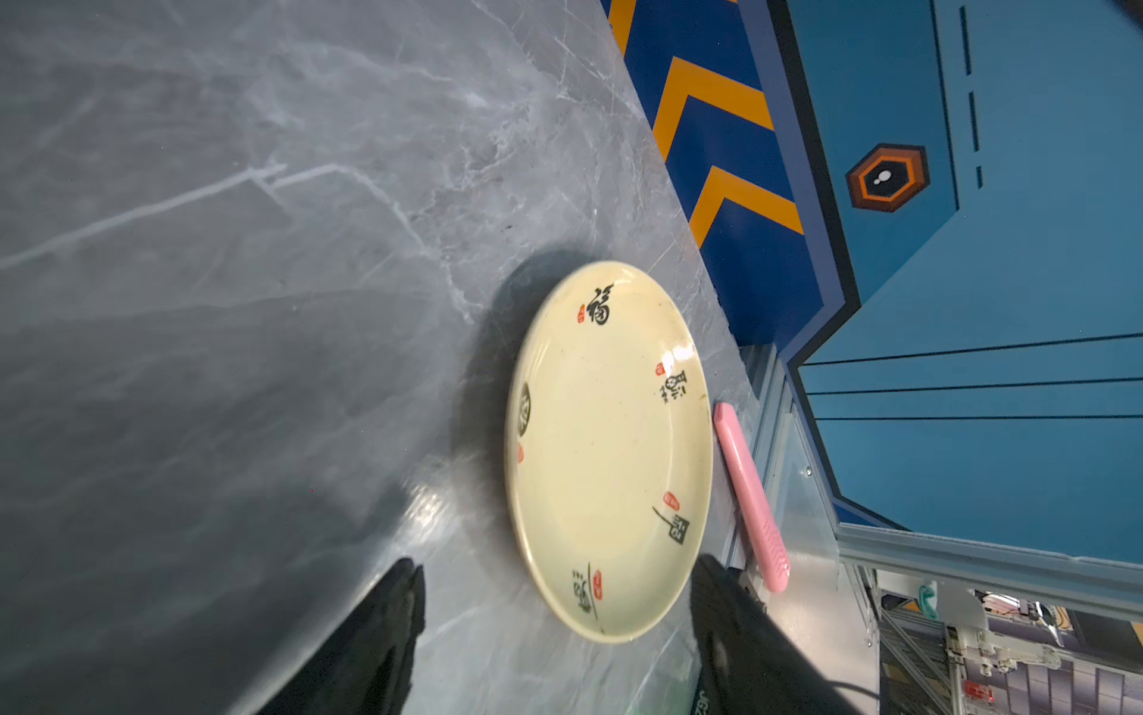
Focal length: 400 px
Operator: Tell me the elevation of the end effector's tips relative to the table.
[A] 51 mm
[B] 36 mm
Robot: A
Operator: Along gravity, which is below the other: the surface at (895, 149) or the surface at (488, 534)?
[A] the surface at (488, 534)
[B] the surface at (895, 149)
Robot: A
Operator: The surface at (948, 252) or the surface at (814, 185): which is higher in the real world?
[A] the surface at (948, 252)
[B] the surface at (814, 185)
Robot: A
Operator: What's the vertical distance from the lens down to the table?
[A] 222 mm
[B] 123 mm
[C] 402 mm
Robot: B
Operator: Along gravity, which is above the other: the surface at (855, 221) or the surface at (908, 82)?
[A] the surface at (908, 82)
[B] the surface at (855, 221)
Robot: A
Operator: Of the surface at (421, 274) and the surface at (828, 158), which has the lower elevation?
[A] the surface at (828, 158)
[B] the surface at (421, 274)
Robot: B
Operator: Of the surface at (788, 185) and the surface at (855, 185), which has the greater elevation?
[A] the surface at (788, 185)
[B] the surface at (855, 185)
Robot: B
